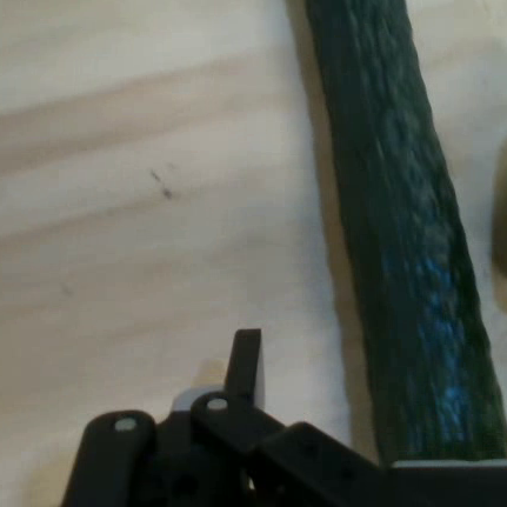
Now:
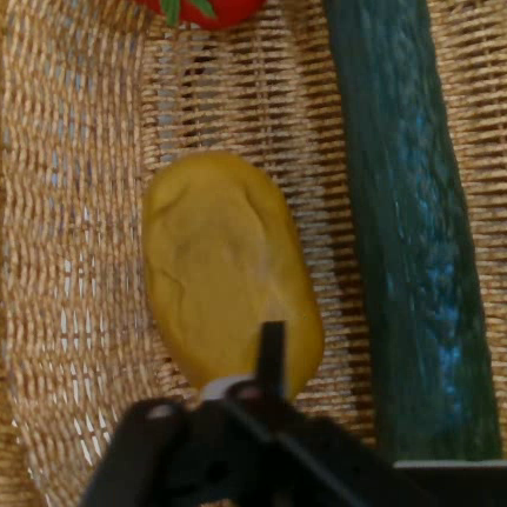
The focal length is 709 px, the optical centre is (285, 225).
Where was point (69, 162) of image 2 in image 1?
out of view
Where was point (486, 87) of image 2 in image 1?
out of view
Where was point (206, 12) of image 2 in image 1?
out of view
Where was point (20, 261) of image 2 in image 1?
out of view
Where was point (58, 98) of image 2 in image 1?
out of view
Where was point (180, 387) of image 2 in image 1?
out of view
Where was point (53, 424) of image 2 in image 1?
out of view
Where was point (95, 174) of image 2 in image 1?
out of view
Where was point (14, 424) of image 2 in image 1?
out of view
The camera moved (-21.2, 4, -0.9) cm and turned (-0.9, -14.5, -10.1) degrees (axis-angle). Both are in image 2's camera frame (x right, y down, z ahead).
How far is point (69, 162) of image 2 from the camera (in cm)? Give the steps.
Match in image 1: out of view, so can't triangulate
Estimated depth ≈ 27.3 cm
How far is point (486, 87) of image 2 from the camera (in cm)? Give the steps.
Match in image 1: out of view, so can't triangulate
Estimated depth ≈ 27.6 cm
